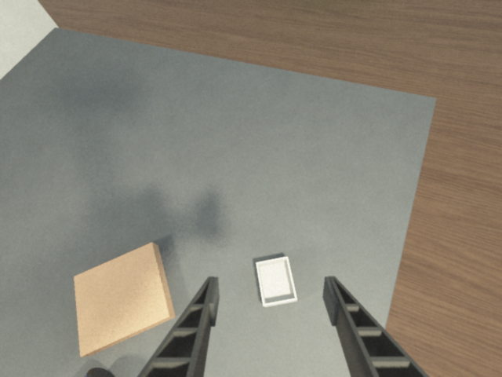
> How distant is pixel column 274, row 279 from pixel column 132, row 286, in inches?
11 inches.
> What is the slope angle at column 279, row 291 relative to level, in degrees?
0 degrees.
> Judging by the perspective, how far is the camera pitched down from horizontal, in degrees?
62 degrees.
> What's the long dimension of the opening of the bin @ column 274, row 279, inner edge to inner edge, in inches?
3 inches.
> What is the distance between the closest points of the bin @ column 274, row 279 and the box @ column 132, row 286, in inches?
7 inches.
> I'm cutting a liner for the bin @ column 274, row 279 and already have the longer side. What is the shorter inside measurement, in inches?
2 inches.
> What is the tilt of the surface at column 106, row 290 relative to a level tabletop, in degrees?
0 degrees.
